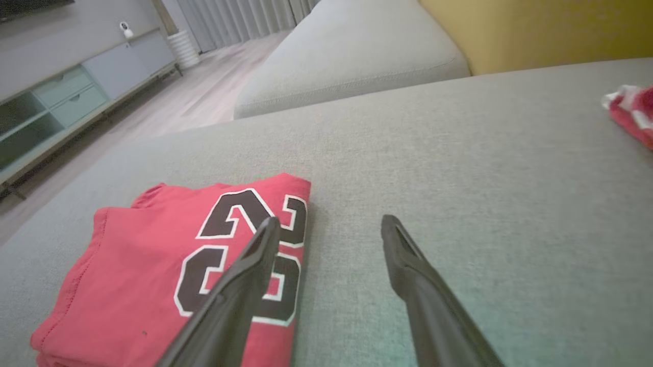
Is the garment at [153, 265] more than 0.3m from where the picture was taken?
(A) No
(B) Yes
A
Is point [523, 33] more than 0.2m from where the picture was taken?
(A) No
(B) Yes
B
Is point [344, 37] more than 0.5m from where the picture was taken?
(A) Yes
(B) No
A
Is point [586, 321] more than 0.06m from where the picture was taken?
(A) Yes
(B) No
A
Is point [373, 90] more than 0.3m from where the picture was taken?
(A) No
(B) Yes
B
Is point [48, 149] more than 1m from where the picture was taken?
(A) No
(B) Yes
B
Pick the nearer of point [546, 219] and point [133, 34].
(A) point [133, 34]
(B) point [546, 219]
B
